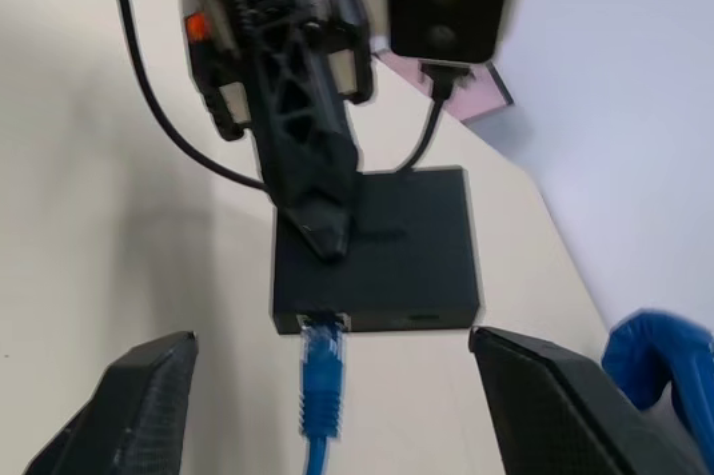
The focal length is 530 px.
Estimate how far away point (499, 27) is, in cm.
16.1
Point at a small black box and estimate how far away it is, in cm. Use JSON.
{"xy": [406, 275], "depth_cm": 14.0}
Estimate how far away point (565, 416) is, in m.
0.070
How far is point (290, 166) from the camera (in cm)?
13.7
